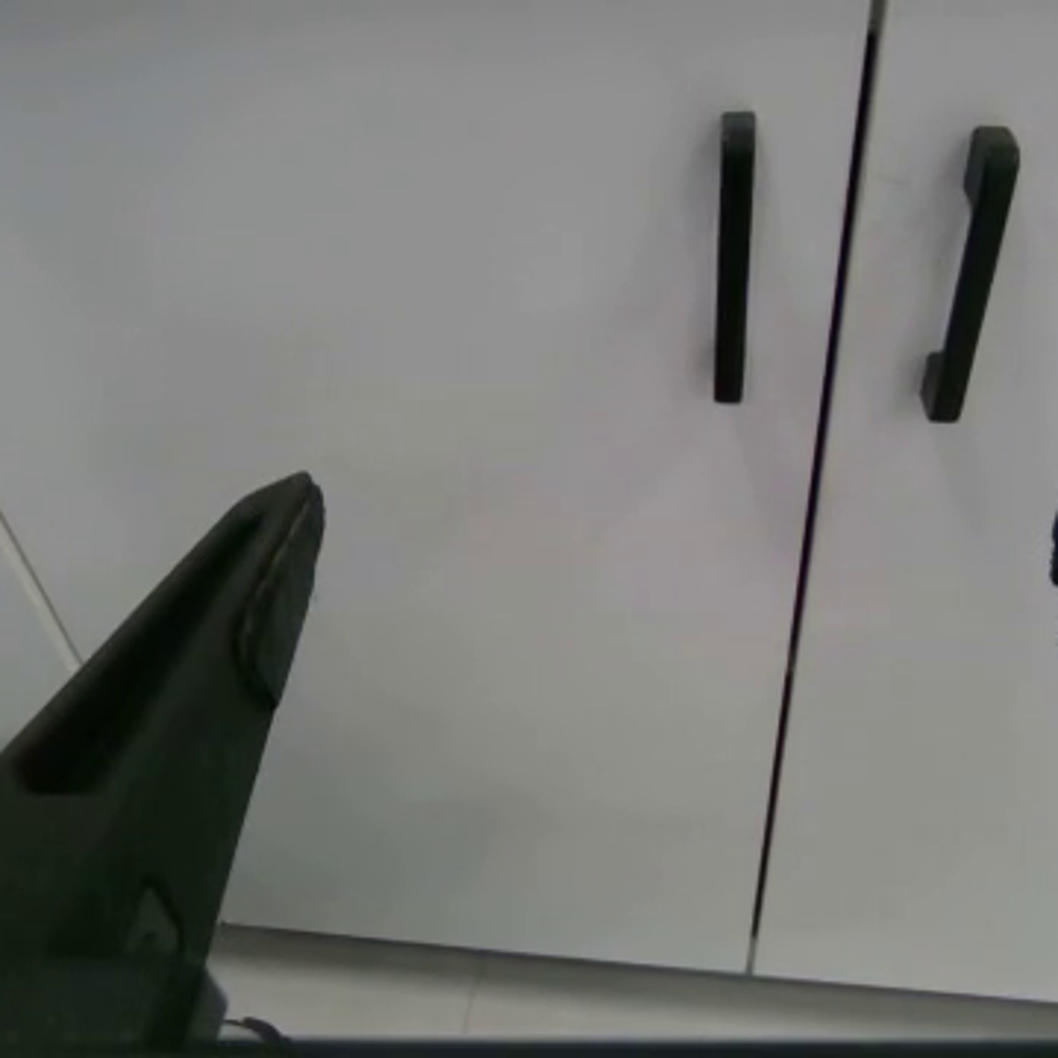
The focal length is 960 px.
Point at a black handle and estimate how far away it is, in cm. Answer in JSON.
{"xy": [994, 145], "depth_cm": 32.6}
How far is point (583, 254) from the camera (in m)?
0.37
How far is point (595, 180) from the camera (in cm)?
35.4
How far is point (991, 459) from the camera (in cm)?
42.6
